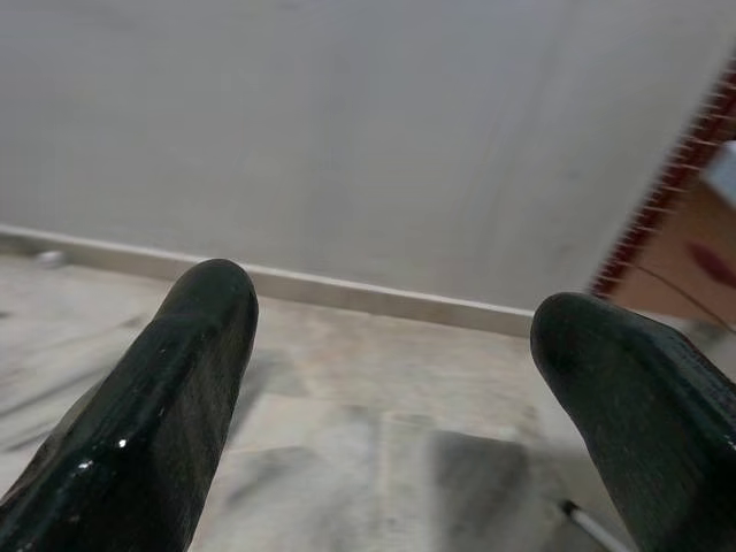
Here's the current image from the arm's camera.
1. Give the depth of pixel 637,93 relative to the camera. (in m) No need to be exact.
Approx. 0.85 meters.
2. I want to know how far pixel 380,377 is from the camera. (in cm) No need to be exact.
Approx. 105 centimeters.
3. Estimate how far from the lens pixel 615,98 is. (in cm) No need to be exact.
Approx. 85 centimeters.
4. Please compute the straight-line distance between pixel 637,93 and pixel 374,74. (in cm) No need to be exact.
Approx. 49 centimeters.
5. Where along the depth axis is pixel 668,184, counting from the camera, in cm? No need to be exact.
Approx. 92 centimeters.
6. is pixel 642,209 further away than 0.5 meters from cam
Yes.
